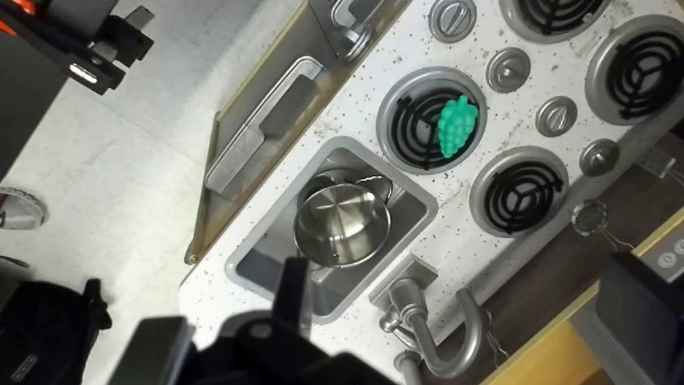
shiny pot (x, y): (341, 226)
depth at the plastic grapes: 632 millimetres
far object the sink vs the spot at pixel (109, 290): The spot at pixel (109, 290)
camera depth of the spot at pixel (218, 199): 792 millimetres
